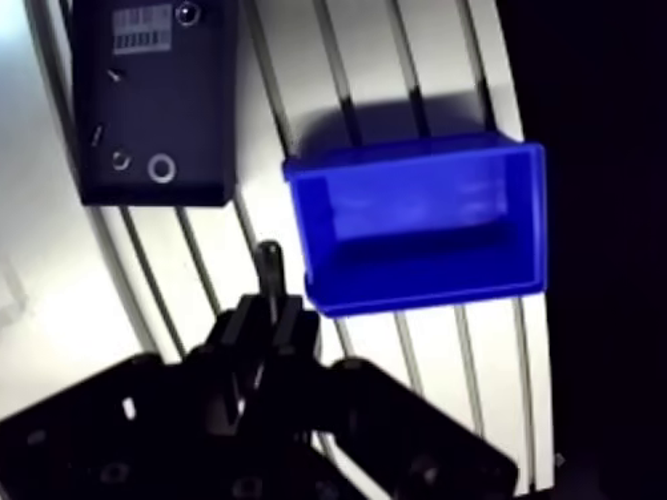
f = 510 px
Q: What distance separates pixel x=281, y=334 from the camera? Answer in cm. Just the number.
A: 14.7
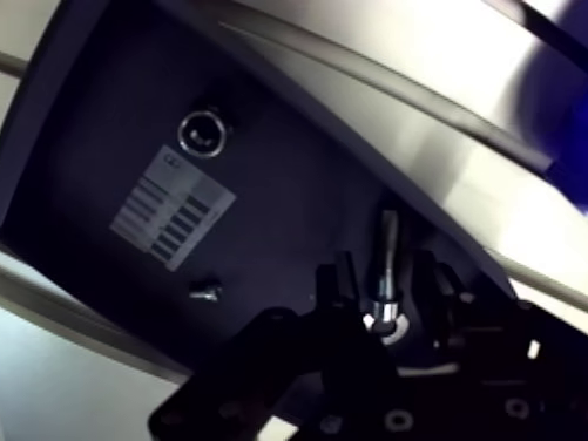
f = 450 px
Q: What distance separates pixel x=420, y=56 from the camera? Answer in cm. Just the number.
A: 15.4
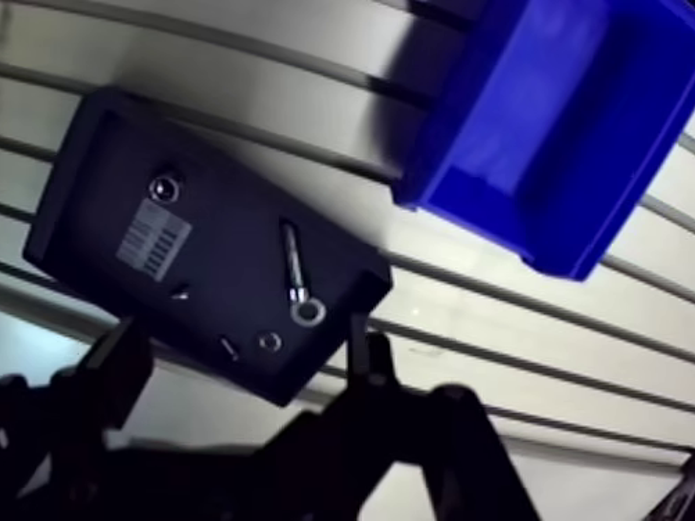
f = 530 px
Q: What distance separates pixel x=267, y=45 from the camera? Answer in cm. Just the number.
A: 28.1
